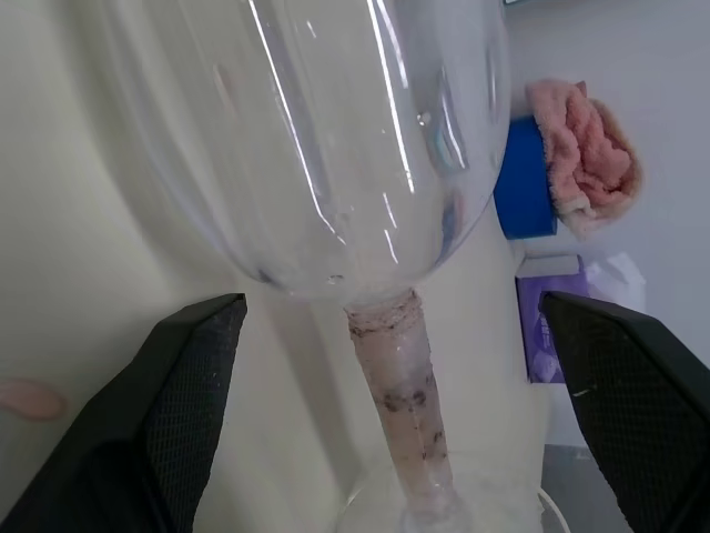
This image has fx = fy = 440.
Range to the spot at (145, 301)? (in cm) About 8.2 cm
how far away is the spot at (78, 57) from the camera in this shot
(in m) About 0.075 m
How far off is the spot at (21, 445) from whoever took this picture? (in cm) About 6.4 cm
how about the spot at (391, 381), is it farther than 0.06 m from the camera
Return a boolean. True
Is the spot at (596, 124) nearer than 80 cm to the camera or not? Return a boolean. True
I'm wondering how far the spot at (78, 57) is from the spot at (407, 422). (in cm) About 10.1 cm
